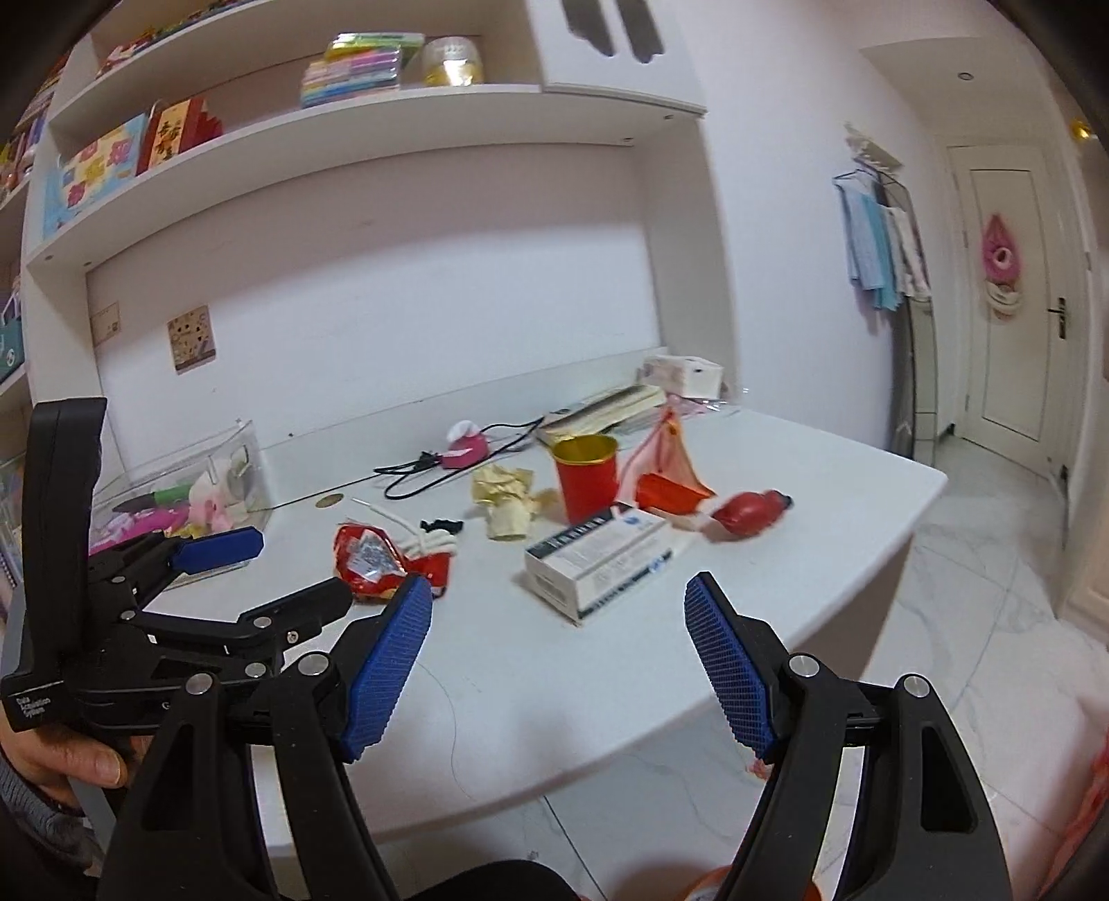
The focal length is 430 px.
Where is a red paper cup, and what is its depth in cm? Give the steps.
Location: (590, 492)
Edge pixels: (561, 484), (616, 470)
Apparent size = √((616 − 561)² + (484 − 470)²) = 57 px
Real size ≈ 5.4 cm
Distance = focal length × real size / apparent size = 430 × 5.4 / 57 = 40.7 cm
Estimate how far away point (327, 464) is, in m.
0.631
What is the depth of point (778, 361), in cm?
102.0
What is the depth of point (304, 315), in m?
0.565
